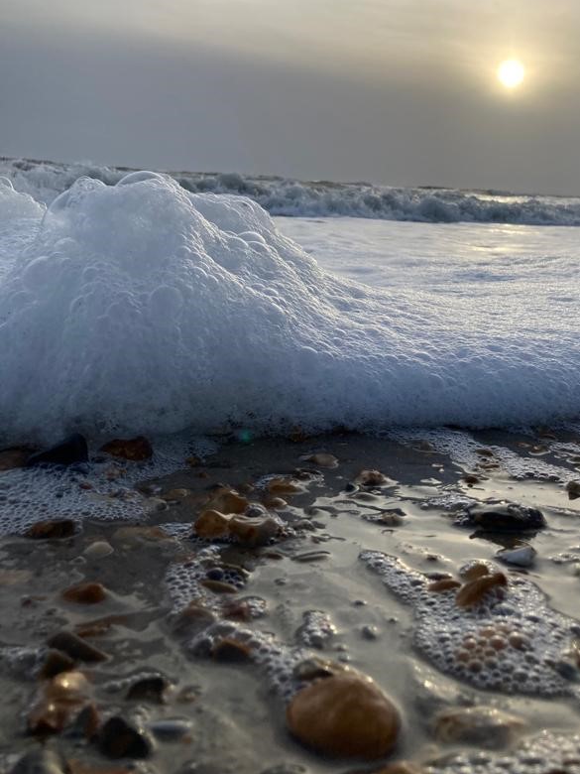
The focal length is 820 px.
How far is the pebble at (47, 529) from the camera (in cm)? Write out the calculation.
Endpoints: (25, 530), (78, 528)
Real size ≈ 3.5 cm
Apparent size = √((78 − 25)² + (530 − 528)²) = 53 px
Depth = focal length × real size ÷ apparent size = 820 × 3.5 ÷ 53 = 54.2 cm
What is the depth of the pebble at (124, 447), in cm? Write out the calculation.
Endpoints: (100, 451), (152, 446)
Real size ≈ 4.3 cm
Apparent size = √((152 − 100)² + (451 − 446)²) = 52 px
Depth = focal length × real size ÷ apparent size = 820 × 4.3 ÷ 52 = 67.8 cm
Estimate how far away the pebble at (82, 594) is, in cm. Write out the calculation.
Endpoints: (61, 594), (108, 593)
Real size ≈ 2.6 cm
Apparent size = √((108 − 61)² + (594 − 593)²) = 47 px
Depth = focal length × real size ÷ apparent size = 820 × 2.6 ÷ 47 = 45.4 cm
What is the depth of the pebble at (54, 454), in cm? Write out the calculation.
Endpoints: (26, 461), (88, 447)
Real size ≈ 5.0 cm
Apparent size = √((88 − 26)² + (461 − 447)²) = 64 px
Depth = focal length × real size ÷ apparent size = 820 × 5.0 ÷ 64 = 64.1 cm
